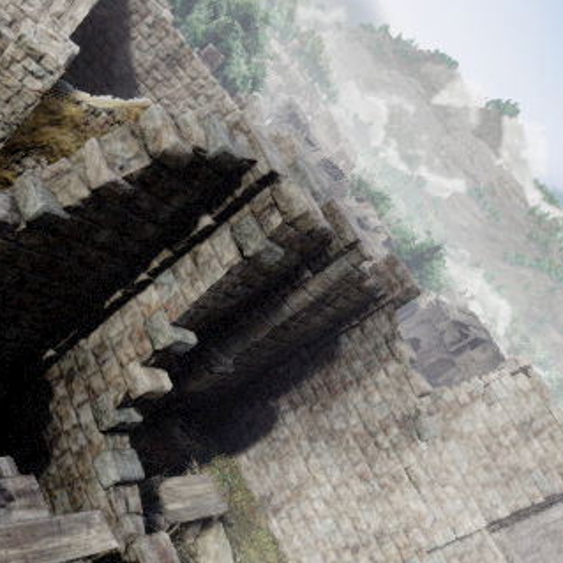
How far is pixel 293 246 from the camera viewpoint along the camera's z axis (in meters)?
13.3

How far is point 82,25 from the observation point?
2474 centimetres

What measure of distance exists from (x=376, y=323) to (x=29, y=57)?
12.3m

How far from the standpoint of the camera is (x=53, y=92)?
16534mm

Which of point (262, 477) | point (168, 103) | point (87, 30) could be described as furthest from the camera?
point (168, 103)

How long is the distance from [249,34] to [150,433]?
68.0 m

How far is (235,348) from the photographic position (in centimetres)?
1493

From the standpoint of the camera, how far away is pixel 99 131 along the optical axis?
56.2 ft

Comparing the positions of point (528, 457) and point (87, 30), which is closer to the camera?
point (528, 457)

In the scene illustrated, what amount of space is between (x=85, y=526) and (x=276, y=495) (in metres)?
15.2

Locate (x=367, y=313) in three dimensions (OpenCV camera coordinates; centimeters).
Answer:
(274, 116, 1845)

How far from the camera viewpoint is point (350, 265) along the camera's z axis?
46.9 ft

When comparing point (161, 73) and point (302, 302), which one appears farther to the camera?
point (161, 73)

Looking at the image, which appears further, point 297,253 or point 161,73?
point 161,73

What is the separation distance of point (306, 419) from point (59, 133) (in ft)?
37.7

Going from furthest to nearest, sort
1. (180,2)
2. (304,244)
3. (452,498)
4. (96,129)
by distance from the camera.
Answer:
1. (180,2)
2. (452,498)
3. (96,129)
4. (304,244)

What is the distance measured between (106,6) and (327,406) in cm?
1808

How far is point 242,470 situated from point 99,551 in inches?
617

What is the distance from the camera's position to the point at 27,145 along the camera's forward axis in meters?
17.0

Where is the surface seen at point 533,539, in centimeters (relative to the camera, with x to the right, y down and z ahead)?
(2094, 2143, 4474)

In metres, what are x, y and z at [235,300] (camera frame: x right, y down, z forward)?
(-1.15, 0.57, 14.08)

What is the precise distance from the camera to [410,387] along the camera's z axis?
17.5m

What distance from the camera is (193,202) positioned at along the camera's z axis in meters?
10.3
